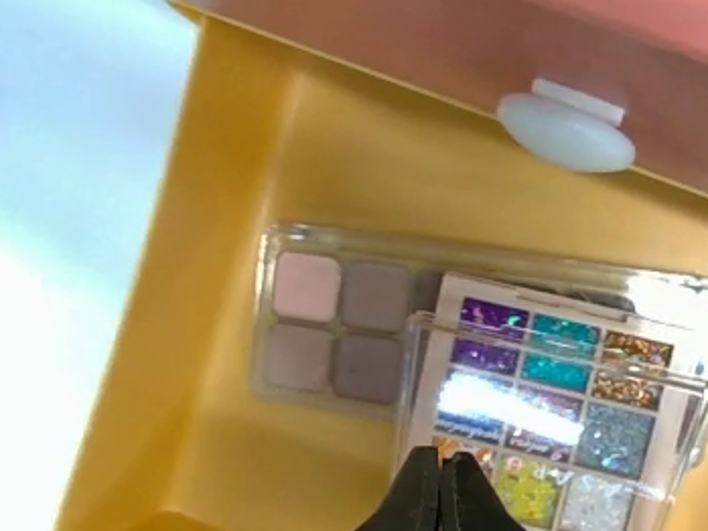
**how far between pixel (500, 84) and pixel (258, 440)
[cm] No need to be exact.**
Estimated: 15 centimeters.

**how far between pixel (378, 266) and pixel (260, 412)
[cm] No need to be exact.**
Estimated: 6 centimeters.

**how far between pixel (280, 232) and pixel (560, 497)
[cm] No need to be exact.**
Estimated: 11 centimeters.

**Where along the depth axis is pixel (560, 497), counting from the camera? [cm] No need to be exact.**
Around 21 centimeters.

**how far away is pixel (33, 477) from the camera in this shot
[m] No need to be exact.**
About 0.27 meters from the camera.

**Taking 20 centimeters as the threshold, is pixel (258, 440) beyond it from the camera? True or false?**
True

